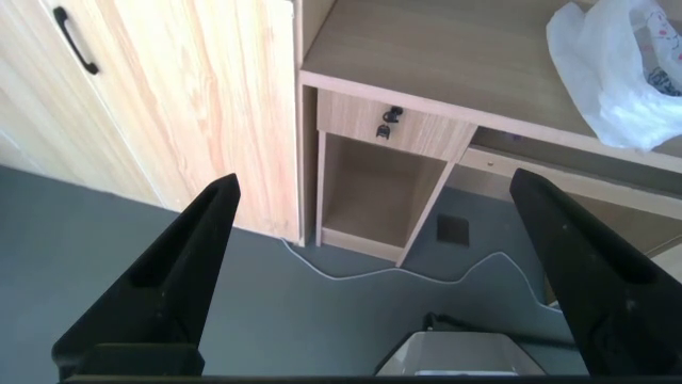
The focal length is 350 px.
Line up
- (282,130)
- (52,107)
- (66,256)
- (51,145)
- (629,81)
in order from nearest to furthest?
(629,81) → (282,130) → (52,107) → (51,145) → (66,256)

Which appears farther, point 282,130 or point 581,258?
point 282,130

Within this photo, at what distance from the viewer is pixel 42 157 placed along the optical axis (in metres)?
1.075

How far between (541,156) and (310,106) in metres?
0.464

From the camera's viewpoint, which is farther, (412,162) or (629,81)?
(412,162)

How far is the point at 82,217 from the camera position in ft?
3.906

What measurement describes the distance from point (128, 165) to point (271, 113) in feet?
1.784

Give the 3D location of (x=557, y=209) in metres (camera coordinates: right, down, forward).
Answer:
(0.067, 0.003, 0.107)

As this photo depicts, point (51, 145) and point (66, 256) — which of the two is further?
point (66, 256)

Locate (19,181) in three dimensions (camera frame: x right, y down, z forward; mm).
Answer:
(-1137, -66, 1245)

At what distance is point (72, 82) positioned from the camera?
2.495ft

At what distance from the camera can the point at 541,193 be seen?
117mm

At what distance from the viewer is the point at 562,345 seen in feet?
3.589

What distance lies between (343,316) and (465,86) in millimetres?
754

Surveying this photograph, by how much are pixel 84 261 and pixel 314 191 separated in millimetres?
775

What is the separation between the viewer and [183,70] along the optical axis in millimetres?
661

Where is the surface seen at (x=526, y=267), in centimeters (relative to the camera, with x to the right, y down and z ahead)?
(64.9, 23.3, 121.9)

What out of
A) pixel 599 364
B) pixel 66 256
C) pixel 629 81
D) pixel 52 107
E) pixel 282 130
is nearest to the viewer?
pixel 599 364

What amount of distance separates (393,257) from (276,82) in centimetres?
71.6

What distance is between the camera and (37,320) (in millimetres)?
1002

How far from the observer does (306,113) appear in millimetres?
708

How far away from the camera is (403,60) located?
2.130 feet

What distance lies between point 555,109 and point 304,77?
44.3 centimetres
